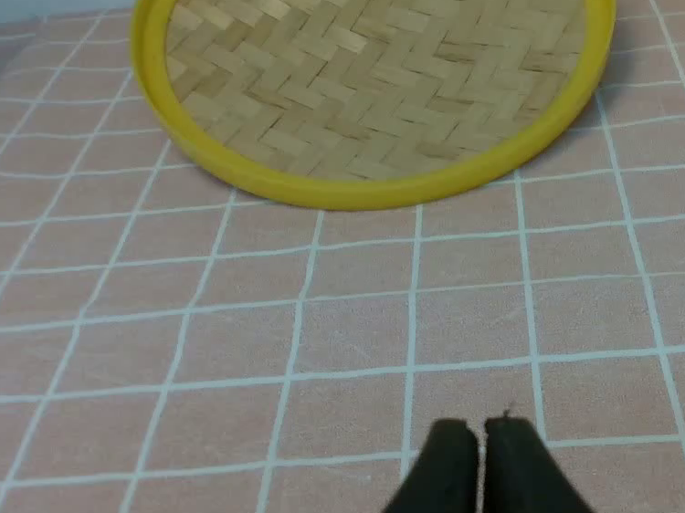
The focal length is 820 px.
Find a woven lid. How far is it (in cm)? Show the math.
Location: (375, 50)
Edge pixels: (166, 57), (578, 57)
Size in the image = 578 - 166 = 412 px
Physical size ≈ 22.3 cm
Depth = focal length · physical size / size in the image = 820 · 22.3 / 412 = 44.4 cm
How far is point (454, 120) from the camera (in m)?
0.427
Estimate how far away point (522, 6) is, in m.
0.466
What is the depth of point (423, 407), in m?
0.301
